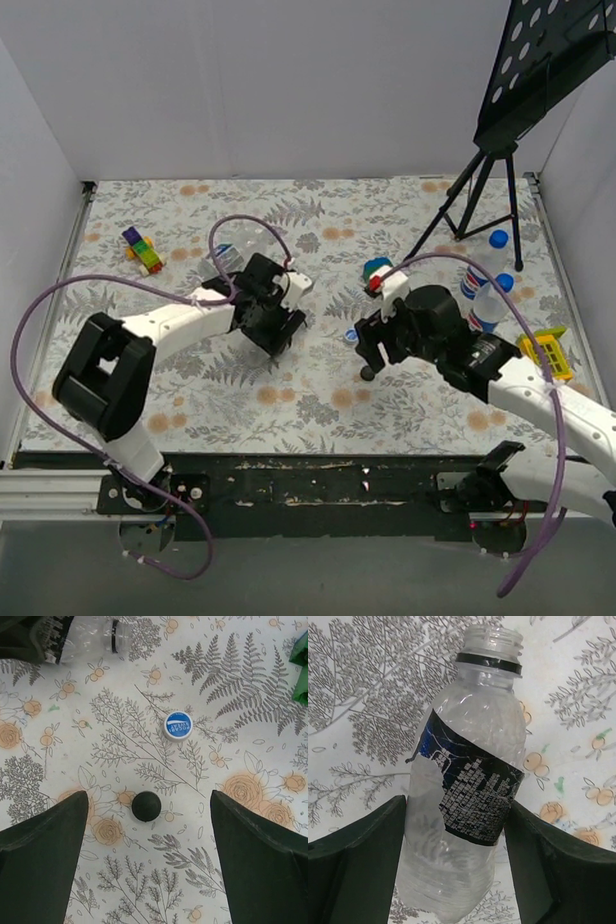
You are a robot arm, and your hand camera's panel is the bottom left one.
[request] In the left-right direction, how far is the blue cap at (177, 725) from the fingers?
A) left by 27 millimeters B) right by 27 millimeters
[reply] B
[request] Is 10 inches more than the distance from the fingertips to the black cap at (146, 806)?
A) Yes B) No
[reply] A
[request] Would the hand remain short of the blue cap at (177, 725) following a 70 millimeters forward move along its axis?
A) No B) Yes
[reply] B
